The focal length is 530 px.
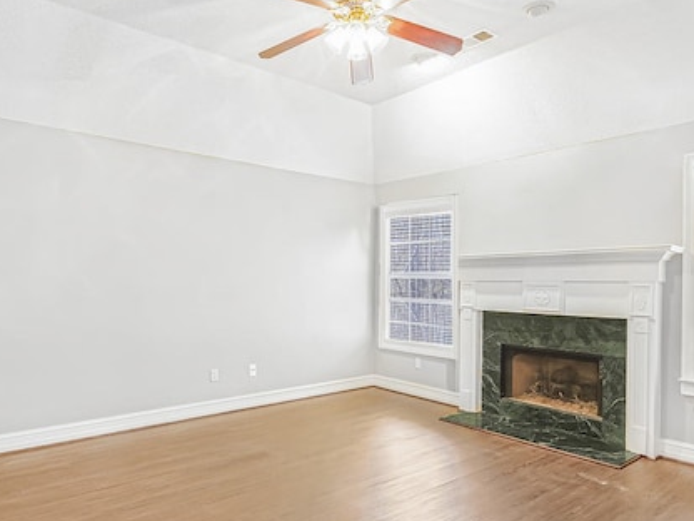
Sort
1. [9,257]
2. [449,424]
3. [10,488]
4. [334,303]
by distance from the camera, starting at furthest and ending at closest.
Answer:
[334,303], [449,424], [9,257], [10,488]

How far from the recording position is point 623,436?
4.05 m

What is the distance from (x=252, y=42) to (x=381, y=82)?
138 cm

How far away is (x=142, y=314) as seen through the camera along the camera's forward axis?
4760mm

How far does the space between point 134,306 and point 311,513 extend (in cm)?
263

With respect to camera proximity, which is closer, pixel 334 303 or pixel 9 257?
pixel 9 257

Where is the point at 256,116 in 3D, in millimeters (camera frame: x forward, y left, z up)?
(5122, 857, 1349)

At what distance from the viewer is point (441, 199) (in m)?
5.79

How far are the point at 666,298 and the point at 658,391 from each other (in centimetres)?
71

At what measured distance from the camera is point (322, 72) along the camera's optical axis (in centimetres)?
494

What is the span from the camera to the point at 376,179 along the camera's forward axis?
6.49 meters

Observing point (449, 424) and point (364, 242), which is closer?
point (449, 424)

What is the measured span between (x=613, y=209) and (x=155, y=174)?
3.95 m

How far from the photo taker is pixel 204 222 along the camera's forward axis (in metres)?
5.18

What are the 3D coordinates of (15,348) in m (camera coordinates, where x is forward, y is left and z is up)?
(4.10, 2.58, -0.69)

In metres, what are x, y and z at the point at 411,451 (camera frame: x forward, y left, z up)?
(4.09, -0.51, -1.51)

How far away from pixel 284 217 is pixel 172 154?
52.4 inches

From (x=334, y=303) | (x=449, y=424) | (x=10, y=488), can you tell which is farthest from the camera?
(x=334, y=303)

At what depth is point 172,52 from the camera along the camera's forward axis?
4305 millimetres

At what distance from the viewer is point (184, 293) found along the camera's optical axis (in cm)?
503

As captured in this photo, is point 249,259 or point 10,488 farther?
point 249,259

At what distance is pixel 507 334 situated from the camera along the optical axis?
4984 millimetres

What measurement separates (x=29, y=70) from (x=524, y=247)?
427 centimetres
